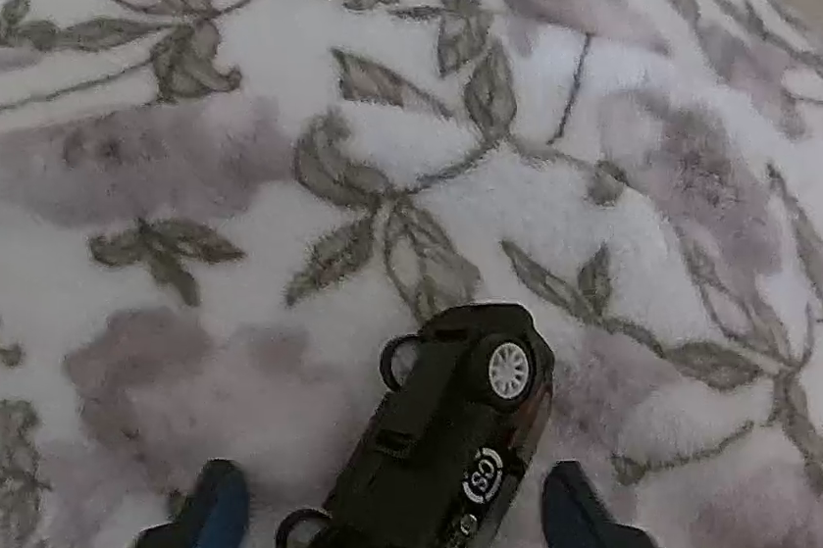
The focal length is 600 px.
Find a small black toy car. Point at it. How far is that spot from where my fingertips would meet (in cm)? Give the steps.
Where the fingertips would meet: pixel (387, 476), depth ≈ 13.1 cm
Small black toy car: pixel (427, 487), depth ≈ 10.2 cm
Forward = object depth - fingertip depth = 10.2 - 13.1 = -2.9 cm
Right of the fingertips ≈ 0.7 cm
Down from the fingertips ≈ -0.5 cm
Distance = √(forward² + right² + down²) = √((-2.9)² + 0.7² + (-0.5)²) = 3.0 cm
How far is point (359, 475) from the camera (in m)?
0.11
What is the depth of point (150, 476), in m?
0.12
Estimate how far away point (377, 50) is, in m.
0.17
